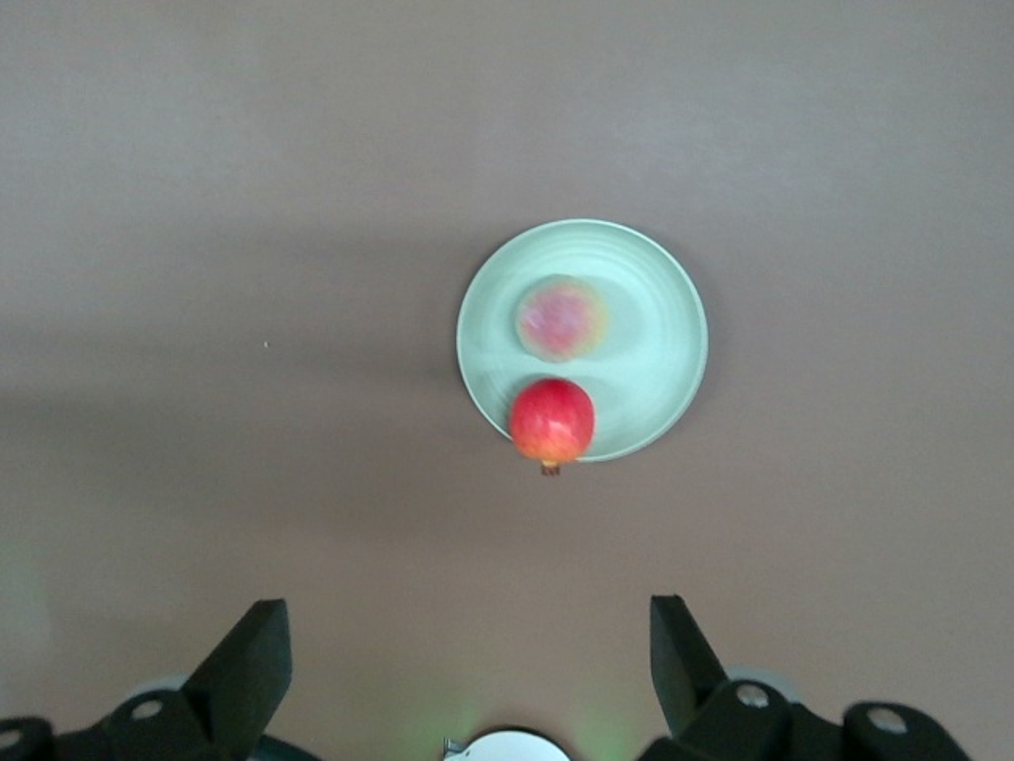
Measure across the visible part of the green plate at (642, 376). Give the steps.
Physical span ≈ 22.7 cm
Opposite edges: (465, 298), (702, 375)
Span in pixels = √((702 − 465)² + (375 − 298)²) = 249 px
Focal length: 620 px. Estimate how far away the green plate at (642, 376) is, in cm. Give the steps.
Depth = focal length × physical span ÷ span in pixels = 620 × 22.7 ÷ 249 = 56.5 cm
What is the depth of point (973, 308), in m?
0.526
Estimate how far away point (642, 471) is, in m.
0.612
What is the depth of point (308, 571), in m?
0.700
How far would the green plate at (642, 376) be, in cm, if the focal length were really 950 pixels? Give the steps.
Depth = focal length × physical span ÷ span in pixels = 950 × 22.7 ÷ 249 = 86.6 cm
